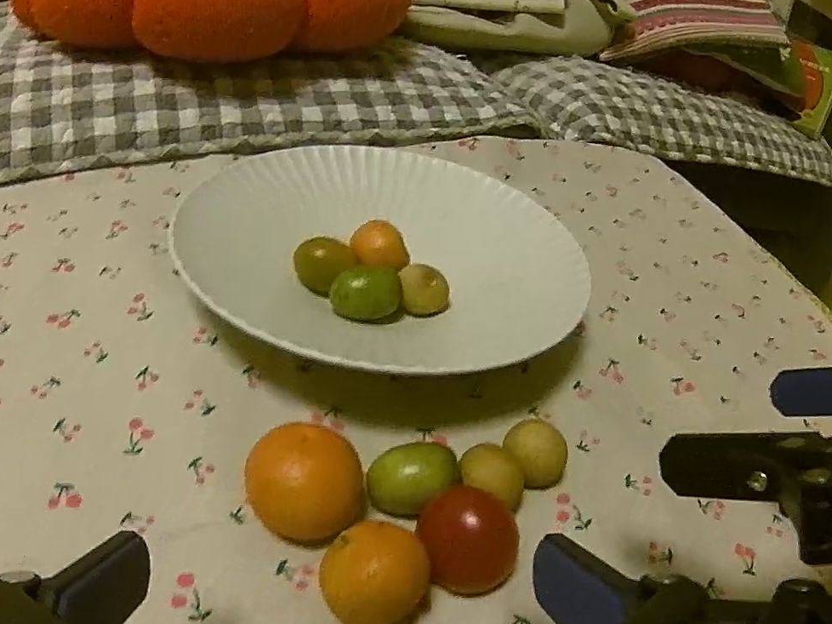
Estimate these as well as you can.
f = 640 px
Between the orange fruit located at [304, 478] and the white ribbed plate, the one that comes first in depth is the orange fruit.
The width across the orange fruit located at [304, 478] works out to 40 millimeters.
